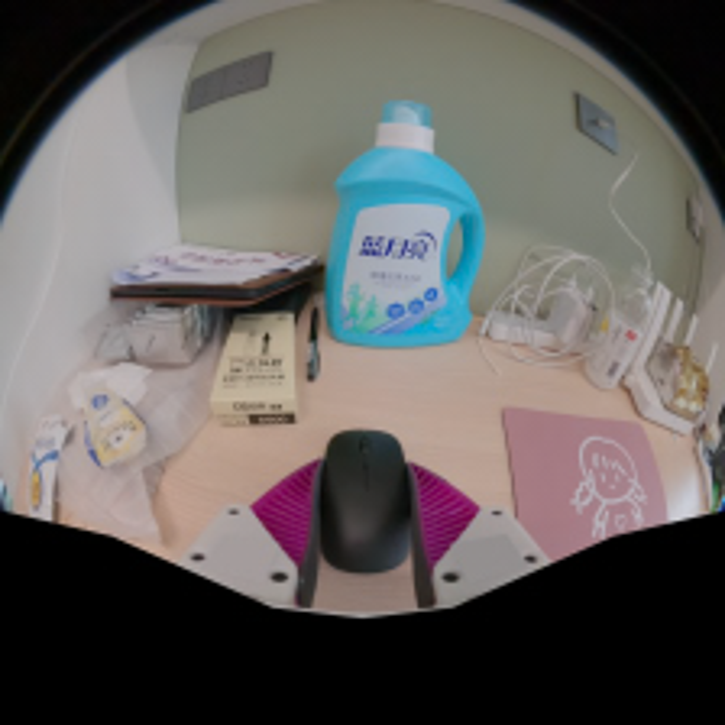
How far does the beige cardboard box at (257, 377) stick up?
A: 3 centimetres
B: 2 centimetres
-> A
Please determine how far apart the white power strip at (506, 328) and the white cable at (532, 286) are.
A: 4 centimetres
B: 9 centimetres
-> B
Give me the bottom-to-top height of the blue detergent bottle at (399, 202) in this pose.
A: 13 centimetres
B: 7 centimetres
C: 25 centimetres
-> C
